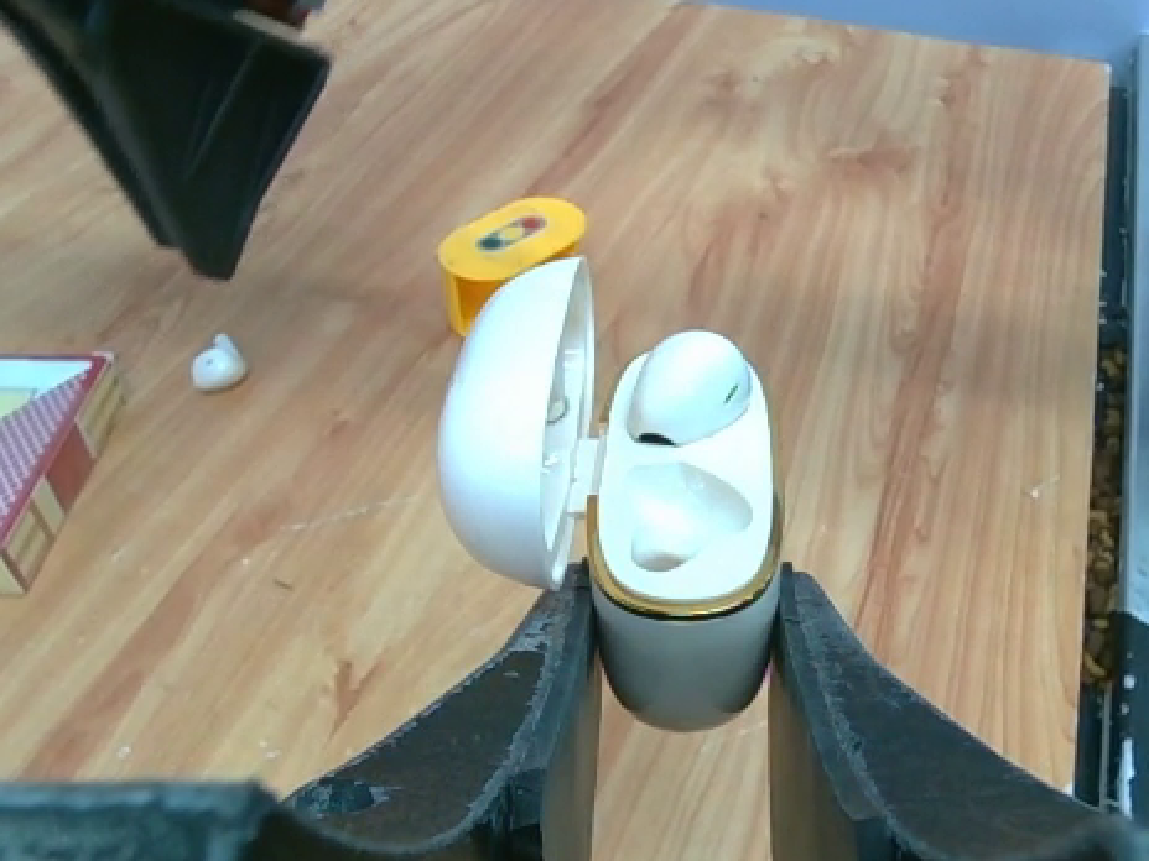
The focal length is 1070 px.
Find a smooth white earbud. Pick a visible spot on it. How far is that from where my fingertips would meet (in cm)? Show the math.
Where the fingertips would meet: pixel (692, 591), depth ~ 14.9 cm
Smooth white earbud: pixel (694, 387), depth ~ 13.5 cm
Forward = object depth - fingertip depth = 13.5 - 14.9 = -1.4 cm
Right of the fingertips ~ 0.0 cm
Down from the fingertips ~ -2.7 cm
Total distance = sqrt(forward**2 + right**2 + down**2) = sqrt((-1.4)**2 + 0.0**2 + (-2.7)**2) = 3.0 cm
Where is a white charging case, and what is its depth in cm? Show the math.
Location: (672, 505)
Edges: (473, 322), (771, 620)
Size in the image = sqrt((771 - 473)**2 + (620 - 322)**2) = 421 px
Actual size ~ 4.8 cm
Distance = focal length * actual size / size in the image = 1070 * 4.8 / 421 = 12.2 cm
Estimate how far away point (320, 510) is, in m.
0.353
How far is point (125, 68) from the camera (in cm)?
28.1
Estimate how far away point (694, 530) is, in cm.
12.3
